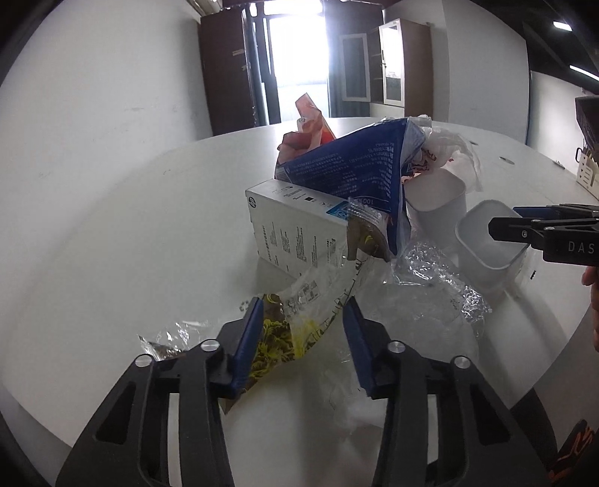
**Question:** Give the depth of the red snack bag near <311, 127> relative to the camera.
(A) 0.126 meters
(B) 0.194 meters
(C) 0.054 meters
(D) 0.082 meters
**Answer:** (B) 0.194 meters

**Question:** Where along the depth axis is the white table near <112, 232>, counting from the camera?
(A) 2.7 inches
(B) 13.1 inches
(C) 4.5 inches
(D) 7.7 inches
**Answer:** (B) 13.1 inches

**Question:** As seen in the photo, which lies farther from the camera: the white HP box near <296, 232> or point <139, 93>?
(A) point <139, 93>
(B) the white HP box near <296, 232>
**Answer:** (A) point <139, 93>

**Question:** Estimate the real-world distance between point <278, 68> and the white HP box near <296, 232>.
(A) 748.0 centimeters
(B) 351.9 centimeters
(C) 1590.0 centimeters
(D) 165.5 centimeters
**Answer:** (B) 351.9 centimeters

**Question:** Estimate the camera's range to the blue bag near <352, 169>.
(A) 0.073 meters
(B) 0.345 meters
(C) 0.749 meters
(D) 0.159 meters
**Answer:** (D) 0.159 meters

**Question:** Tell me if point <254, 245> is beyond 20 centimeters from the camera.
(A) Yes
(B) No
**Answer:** (A) Yes

